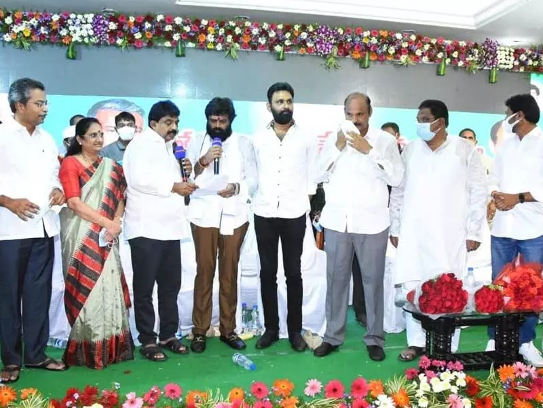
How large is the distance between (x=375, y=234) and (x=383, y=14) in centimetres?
369

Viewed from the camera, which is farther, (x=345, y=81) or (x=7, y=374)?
(x=345, y=81)

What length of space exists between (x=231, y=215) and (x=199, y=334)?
0.88 m

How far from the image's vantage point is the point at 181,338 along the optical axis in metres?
4.24

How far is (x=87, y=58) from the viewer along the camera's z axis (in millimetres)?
6693

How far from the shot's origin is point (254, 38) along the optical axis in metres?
6.74

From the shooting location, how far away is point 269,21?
265 inches

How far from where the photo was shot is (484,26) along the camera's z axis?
658 centimetres

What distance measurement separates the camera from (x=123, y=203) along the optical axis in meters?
3.76

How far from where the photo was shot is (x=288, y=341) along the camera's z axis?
13.6ft

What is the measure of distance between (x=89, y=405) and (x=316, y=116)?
219 inches

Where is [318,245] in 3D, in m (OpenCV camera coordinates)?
(0.45, 0.40, 5.44)

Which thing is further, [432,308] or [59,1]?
[59,1]

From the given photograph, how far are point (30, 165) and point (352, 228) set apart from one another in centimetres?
200

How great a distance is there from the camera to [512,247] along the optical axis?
3.79 metres

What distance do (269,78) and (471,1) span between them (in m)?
2.51

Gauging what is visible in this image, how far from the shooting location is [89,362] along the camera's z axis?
357cm

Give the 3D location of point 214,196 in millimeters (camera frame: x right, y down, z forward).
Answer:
(-391, -49, 3880)

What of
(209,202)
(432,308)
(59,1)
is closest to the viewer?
(432,308)

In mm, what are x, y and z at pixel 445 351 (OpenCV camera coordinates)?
(1033, 876, 3340)

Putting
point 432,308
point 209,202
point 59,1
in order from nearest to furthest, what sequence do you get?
point 432,308, point 209,202, point 59,1

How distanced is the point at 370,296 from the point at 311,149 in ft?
3.52
